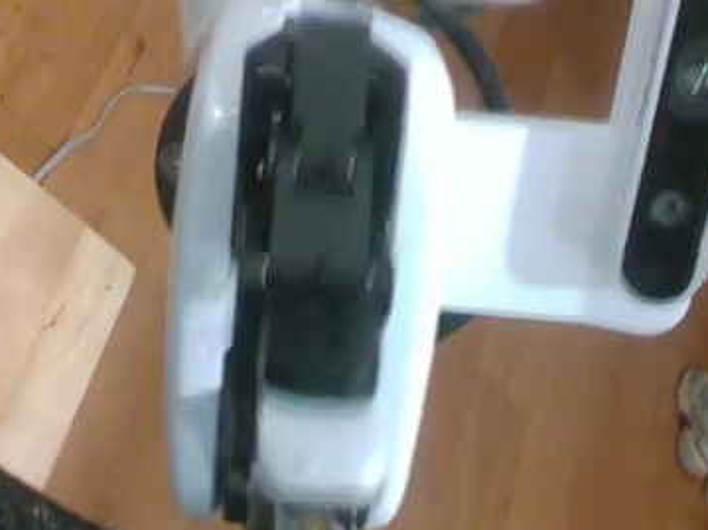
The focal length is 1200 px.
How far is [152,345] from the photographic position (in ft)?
4.724

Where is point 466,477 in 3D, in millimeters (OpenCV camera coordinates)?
(166, 314, 1756)

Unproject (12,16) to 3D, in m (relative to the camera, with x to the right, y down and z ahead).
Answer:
(-0.388, -0.282, 1.392)

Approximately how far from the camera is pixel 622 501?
6.784 feet

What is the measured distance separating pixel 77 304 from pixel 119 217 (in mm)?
803

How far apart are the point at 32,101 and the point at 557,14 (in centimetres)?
118.3

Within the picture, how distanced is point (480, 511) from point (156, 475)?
0.566 metres

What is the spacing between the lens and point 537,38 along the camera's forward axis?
2203 millimetres

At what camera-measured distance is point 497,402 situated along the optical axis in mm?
1850

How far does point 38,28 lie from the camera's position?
55.75 inches

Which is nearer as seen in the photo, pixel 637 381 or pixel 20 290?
pixel 20 290

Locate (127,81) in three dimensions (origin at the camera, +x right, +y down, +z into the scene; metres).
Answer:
(-0.280, -0.226, 1.503)

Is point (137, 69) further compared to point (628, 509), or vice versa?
point (628, 509)

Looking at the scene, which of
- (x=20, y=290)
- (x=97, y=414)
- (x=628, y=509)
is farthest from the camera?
(x=628, y=509)

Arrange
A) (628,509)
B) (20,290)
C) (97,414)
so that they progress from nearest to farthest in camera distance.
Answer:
1. (20,290)
2. (97,414)
3. (628,509)

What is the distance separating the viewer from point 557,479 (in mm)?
1933

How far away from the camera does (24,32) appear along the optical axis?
1.400 meters

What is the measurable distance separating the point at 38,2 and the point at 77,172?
20.0cm

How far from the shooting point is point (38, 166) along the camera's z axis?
1376 millimetres

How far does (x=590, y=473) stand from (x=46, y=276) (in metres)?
1.510

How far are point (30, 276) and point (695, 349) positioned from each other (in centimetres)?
191.8

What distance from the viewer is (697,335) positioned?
7.795ft
